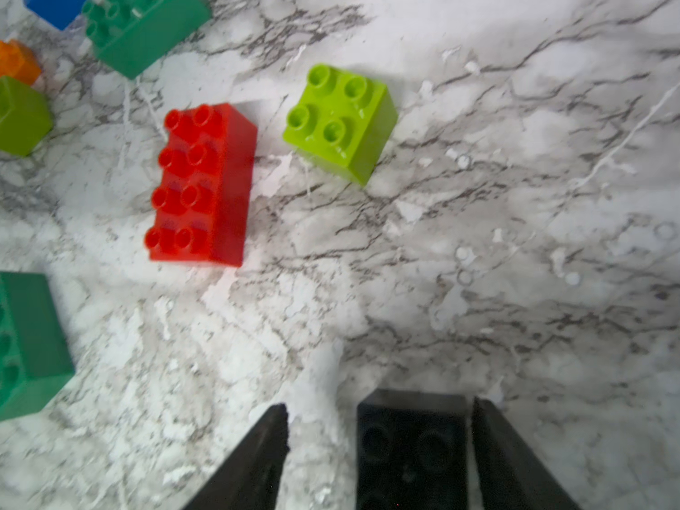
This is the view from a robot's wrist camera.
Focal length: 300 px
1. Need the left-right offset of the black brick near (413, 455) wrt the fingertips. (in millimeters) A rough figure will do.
Right by 9 millimetres
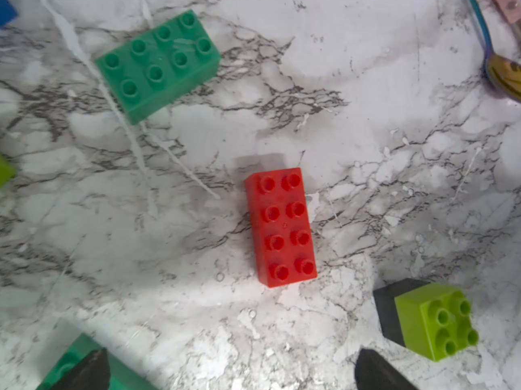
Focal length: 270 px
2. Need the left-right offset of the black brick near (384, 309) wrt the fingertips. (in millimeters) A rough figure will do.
Right by 103 millimetres
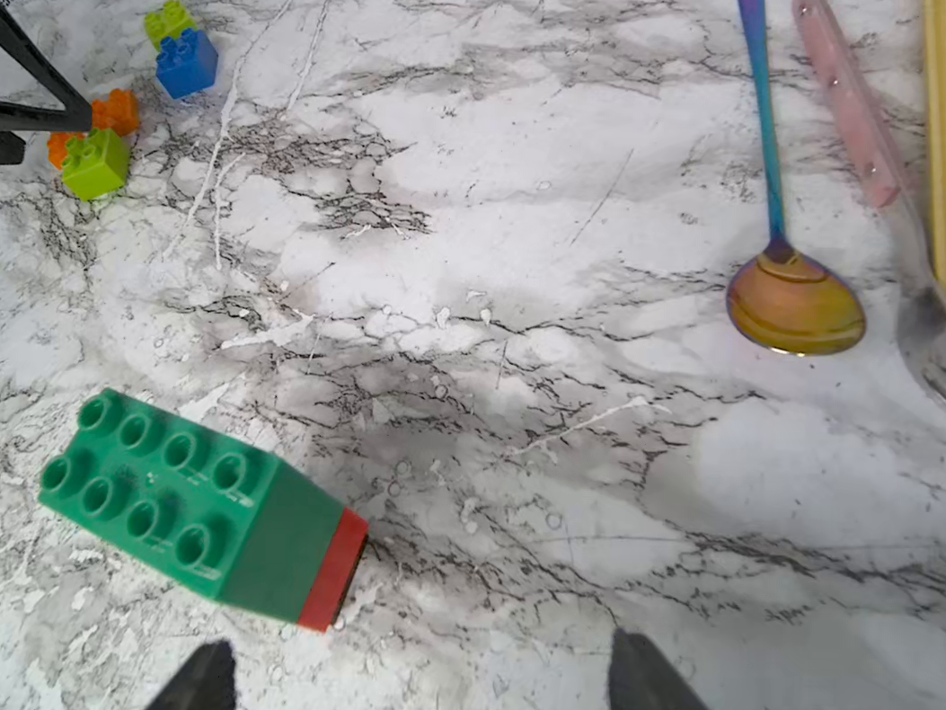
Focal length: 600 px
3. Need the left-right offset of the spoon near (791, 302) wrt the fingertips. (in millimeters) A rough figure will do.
Right by 125 millimetres
